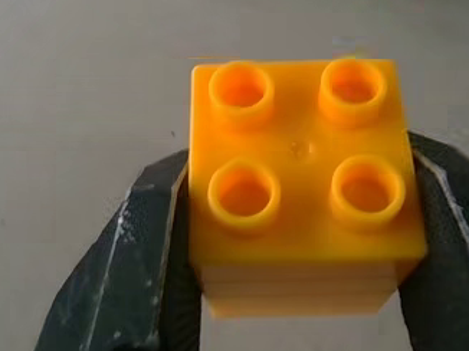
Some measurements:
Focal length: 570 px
1. Does the yellow cube fit in 70 millimeters of space side to side?
yep
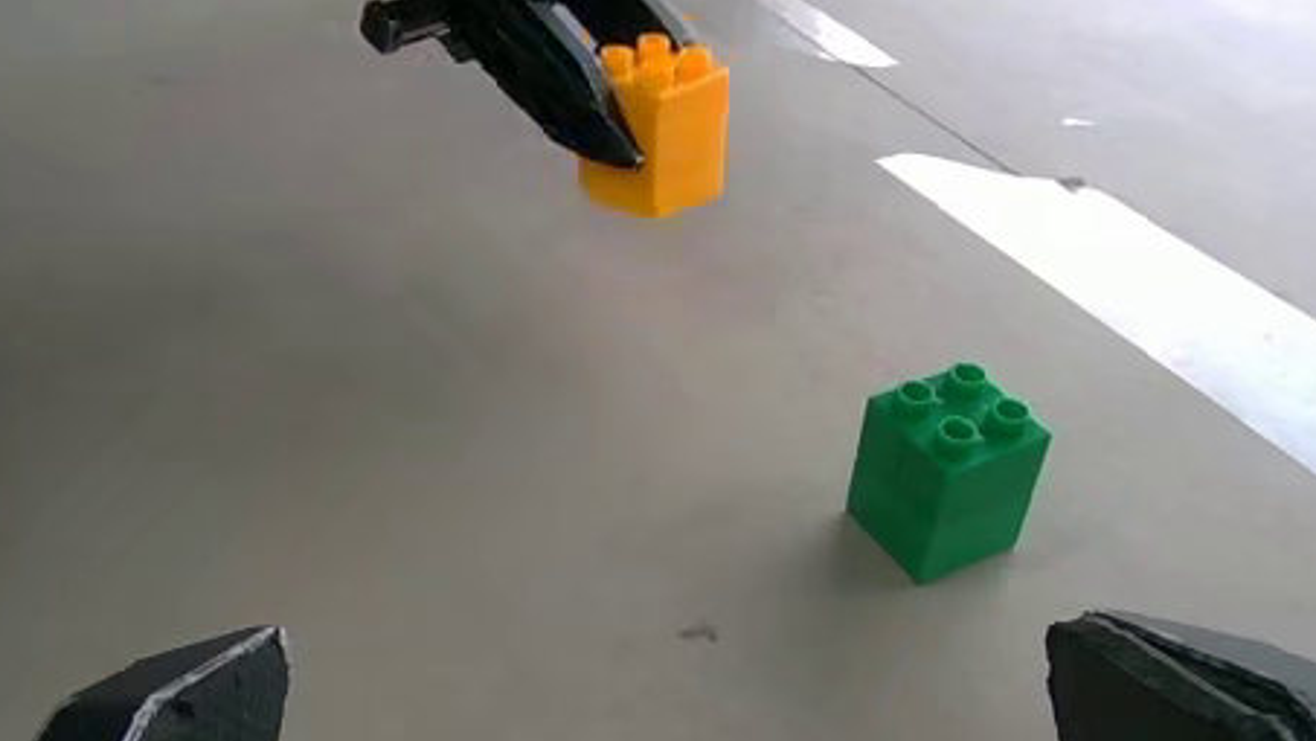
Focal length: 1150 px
2. Does the green cube at (951, 466) fit in 91 millimeters of space side to side?
yep
